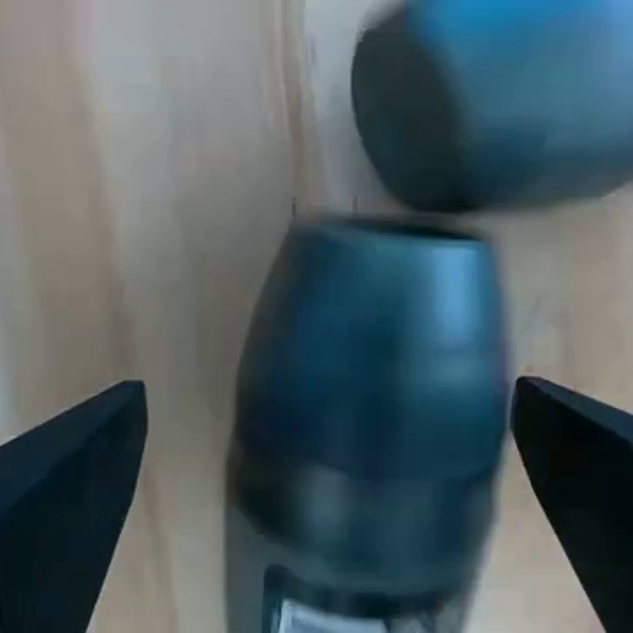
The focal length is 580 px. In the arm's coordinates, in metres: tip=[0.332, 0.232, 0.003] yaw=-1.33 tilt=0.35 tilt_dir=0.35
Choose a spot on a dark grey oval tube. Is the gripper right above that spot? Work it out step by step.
Dark grey oval tube: at (368, 429)
Where the gripper would land: (344, 411)
Gap right in the image: about 0.001 m
Gap up in the image: about 0.004 m
Image right, in the arm's axes = (cos(yaw), sin(yaw)) = (cos(-1.33), sin(-1.33)) = (0.238, -0.971)
Image up, in the arm's axes = (-sin(yaw), cos(yaw)) = (0.971, 0.238)
Move = gap right * image right + gap up * image up = 0.001 * (0.238, -0.971) + 0.004 * (0.971, 0.238) = (0.004, 0.000) m
Goal = tip + move = (0.332, 0.232) + (0.004, 0.000) = (0.336, 0.232) m
Length of the move = sqrt(0.004^2 + 0.000^2) = 0.004 m
Lined up (within 0.02 m)? 0.004 < 0.02, so yes
